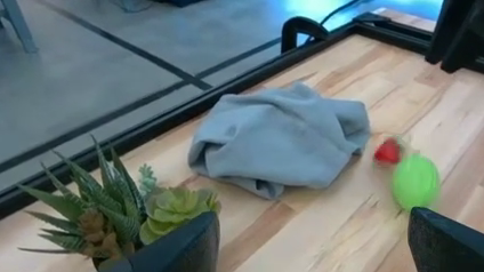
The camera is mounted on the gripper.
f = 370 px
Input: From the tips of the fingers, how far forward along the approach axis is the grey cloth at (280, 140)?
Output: 30.8 cm more.
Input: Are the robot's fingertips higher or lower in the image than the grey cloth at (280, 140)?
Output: In the image, the robot's fingertips appear lower than the grey cloth at (280, 140).
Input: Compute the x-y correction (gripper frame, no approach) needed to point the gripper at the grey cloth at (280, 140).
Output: Go 0.9 cm left and 6.5 cm down.
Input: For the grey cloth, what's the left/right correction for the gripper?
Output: 0.9 cm left, approximately.
